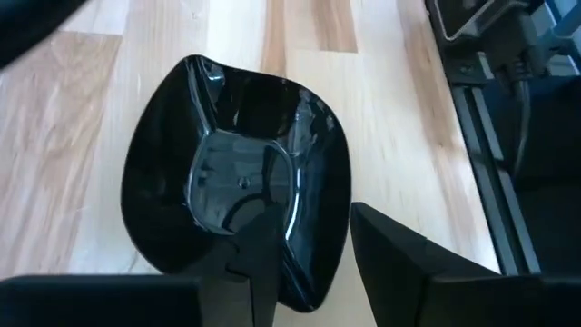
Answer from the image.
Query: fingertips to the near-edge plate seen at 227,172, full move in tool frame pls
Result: 3.8 centimeters to the left, 1.0 centimeters up and 2.2 centimeters forward
